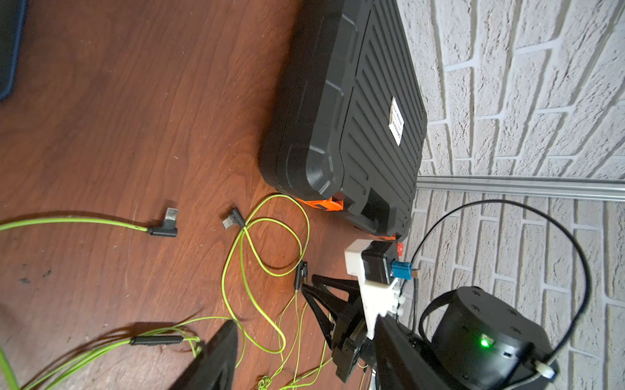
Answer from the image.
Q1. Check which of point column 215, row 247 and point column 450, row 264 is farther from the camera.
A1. point column 450, row 264

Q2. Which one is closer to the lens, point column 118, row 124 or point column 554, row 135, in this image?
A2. point column 118, row 124

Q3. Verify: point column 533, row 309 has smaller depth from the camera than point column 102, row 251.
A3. no

